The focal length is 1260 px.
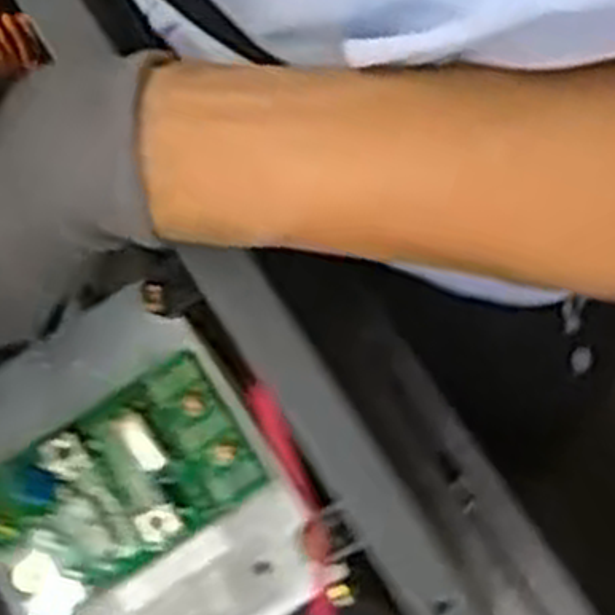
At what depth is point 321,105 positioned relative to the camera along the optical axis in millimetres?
368

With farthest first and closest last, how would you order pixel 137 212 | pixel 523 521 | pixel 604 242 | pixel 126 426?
pixel 523 521, pixel 126 426, pixel 137 212, pixel 604 242

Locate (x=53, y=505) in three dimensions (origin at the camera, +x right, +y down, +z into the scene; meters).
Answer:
(-0.094, 0.073, 0.471)

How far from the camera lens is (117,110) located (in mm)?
369

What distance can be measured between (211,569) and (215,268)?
129 millimetres

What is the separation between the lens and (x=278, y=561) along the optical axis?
1.565 feet

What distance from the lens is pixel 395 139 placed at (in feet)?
1.171

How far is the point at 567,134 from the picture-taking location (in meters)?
0.335

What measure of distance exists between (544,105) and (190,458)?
203mm

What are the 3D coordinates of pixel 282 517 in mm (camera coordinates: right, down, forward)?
(-9, 79, 480)

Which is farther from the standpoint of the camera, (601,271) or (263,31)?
(263,31)

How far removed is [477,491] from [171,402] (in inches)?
9.64

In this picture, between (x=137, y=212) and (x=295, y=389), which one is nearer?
(x=137, y=212)

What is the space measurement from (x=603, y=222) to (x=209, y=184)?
114 mm

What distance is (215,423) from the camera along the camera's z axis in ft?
1.573

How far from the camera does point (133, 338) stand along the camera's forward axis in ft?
1.612

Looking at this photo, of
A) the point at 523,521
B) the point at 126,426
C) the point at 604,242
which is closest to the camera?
the point at 604,242

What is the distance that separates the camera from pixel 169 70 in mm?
381

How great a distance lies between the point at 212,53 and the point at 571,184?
6.48 inches

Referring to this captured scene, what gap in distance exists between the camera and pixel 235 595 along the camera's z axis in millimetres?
477

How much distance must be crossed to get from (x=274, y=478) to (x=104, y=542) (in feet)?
0.221

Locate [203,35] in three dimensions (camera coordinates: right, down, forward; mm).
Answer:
(-37, -96, 441)

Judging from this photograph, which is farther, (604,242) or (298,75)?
(298,75)
